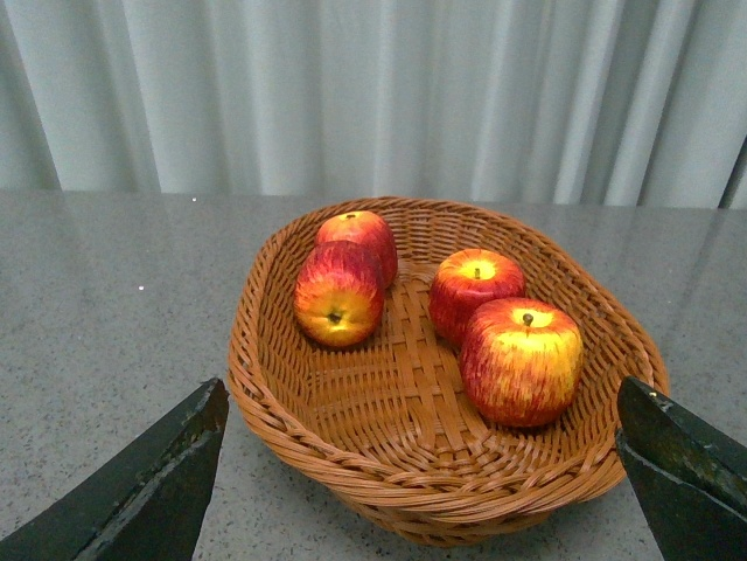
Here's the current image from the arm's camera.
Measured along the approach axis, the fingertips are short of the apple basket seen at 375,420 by 12.5 centimeters.
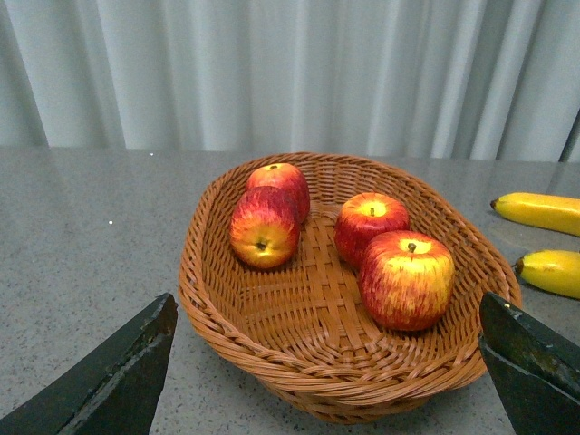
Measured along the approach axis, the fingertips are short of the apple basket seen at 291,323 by 12.7 centimeters.
